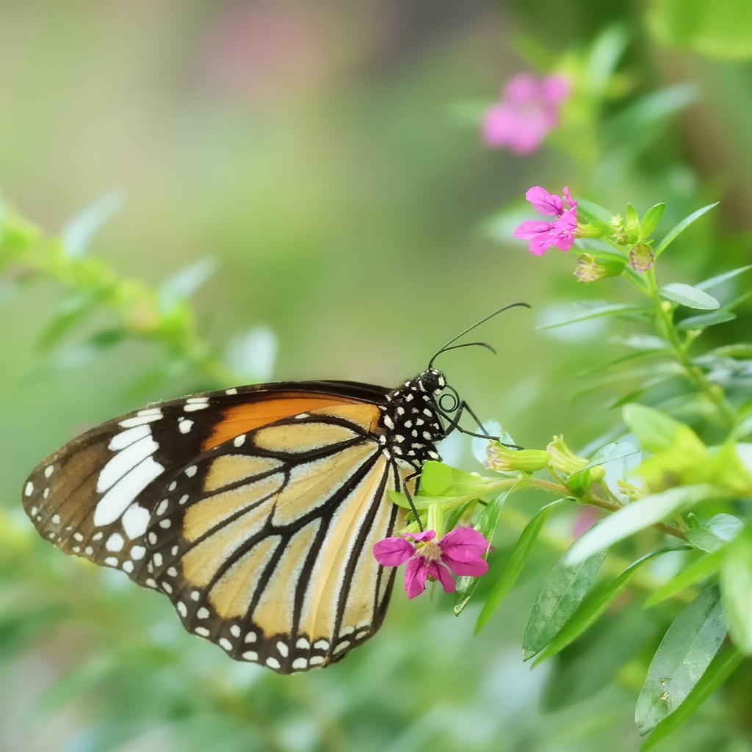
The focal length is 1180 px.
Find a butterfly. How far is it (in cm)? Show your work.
Location: (255, 507)
Edges: (40, 533), (469, 432)
Apparent span = √((469 − 40)² + (533 − 432)²) = 441 px
True span ≈ 5.0 cm
Distance = focal length × true span ÷ apparent span = 1180 × 5.0 ÷ 441 = 13.4 cm
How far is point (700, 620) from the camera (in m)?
0.095
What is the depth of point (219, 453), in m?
0.133
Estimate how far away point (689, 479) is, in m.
0.085
